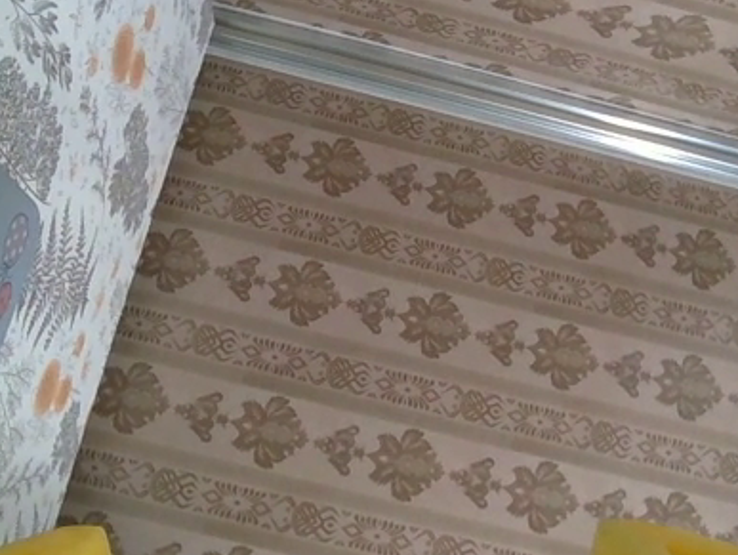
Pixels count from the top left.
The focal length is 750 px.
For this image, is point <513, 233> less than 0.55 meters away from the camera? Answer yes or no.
no
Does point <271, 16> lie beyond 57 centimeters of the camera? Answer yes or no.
yes
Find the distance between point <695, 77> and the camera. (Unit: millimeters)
Relative to the camera, point <695, 77> sits at a depth of 737 millimeters.
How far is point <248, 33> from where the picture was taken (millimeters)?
From the lens, point <248, 33> is about 786 millimeters away.
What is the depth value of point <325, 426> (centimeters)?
In this image, the depth of point <325, 426> is roughly 71.4 centimeters.
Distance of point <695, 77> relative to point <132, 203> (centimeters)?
The segment joining point <132, 203> and point <695, 77> has a length of 54.8 centimeters.
